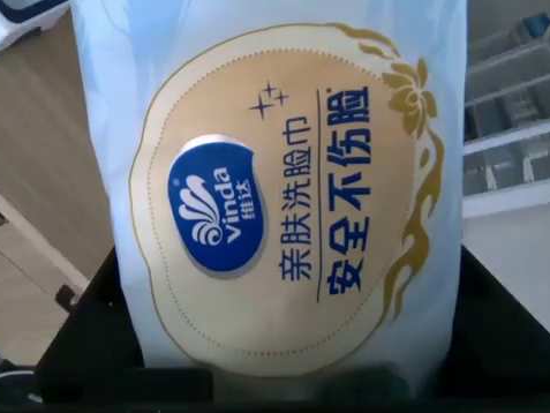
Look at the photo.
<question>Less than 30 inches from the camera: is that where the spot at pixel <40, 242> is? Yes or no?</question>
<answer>Yes</answer>
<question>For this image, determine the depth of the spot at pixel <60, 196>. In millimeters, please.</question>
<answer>About 441 millimeters</answer>
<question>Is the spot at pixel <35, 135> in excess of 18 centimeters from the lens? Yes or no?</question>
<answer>Yes</answer>
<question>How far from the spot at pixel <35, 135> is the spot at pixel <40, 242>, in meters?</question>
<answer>About 0.130 meters</answer>
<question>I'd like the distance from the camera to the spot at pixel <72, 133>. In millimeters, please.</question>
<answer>About 471 millimeters</answer>
